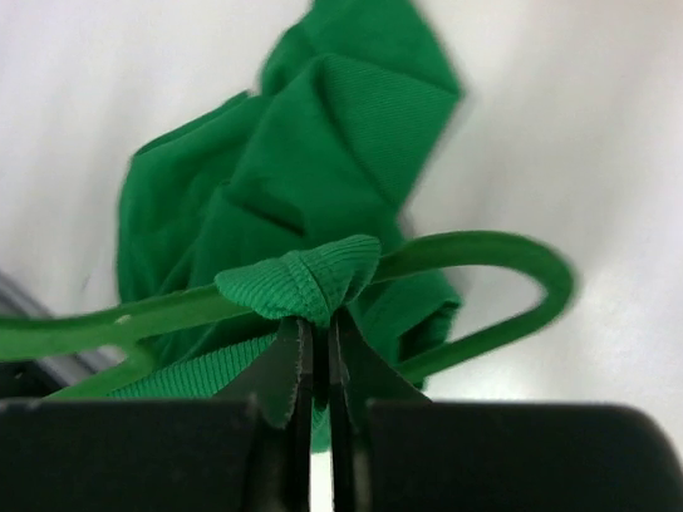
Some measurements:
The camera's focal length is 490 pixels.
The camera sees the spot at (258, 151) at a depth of 28.7 cm.
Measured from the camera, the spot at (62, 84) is 39.5 cm away.
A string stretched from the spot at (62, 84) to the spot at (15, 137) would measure 7.2 cm.
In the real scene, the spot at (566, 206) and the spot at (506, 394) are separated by 10.3 cm, point to point.
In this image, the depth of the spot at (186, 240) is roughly 32.9 cm.
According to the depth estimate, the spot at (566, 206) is 24.9 cm from the camera.
